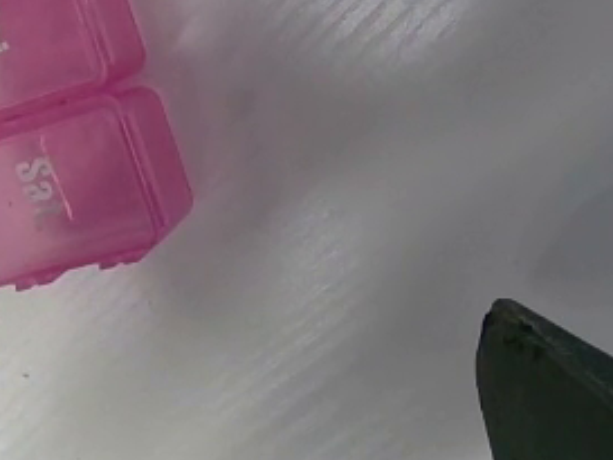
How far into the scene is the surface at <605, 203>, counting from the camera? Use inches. 6.0 inches
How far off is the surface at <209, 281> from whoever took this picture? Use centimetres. 17.1 centimetres
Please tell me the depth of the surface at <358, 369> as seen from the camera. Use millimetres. 170 millimetres
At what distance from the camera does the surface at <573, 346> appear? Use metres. 0.120 metres
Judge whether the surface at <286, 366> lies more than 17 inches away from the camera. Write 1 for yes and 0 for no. 0
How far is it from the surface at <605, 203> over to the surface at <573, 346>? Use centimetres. 4.2 centimetres
